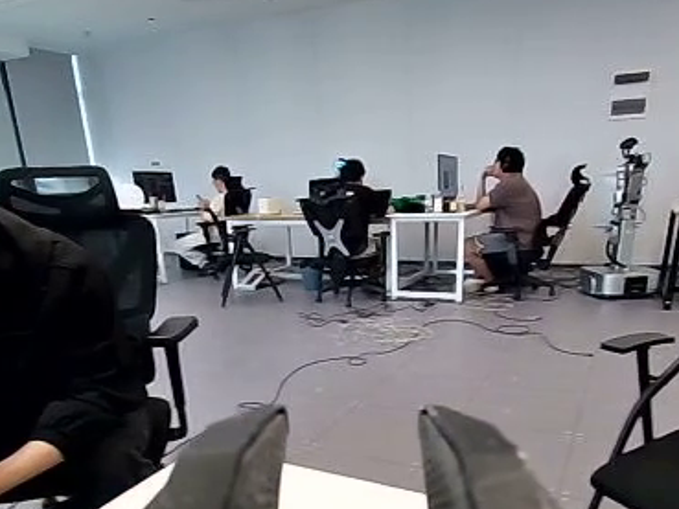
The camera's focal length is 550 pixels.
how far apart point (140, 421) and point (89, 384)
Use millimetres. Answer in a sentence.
The estimated distance from point (89, 384) to point (140, 421) is 145 mm.

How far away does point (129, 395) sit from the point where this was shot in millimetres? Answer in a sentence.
Measured from the camera, point (129, 395) is 1117 mm away.

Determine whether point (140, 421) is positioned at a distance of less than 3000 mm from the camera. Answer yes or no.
yes

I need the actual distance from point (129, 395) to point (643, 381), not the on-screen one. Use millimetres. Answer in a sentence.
As the crow flies, point (129, 395) to point (643, 381) is 1164 mm.

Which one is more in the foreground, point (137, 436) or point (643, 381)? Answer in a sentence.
Of point (643, 381) and point (137, 436), the one nearer the lens is point (137, 436).

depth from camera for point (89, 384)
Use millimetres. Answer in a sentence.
The z-distance from the camera to point (89, 384) is 1063 mm.

